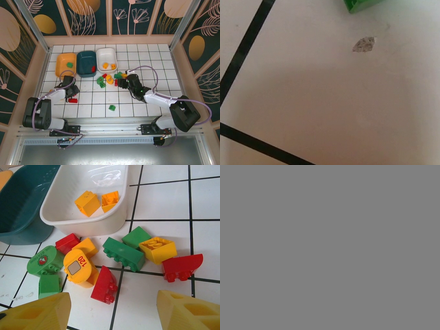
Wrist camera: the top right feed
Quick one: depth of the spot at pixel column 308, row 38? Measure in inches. Approx. 3.7 in.
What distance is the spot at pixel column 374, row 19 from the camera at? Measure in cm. Approx. 9.6 cm.
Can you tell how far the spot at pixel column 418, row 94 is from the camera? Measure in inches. Approx. 3.9 in.
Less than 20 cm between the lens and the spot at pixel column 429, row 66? Yep.
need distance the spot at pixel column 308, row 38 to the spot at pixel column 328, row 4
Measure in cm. Approx. 1.4 cm.
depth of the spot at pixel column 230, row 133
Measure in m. Approx. 0.092 m.
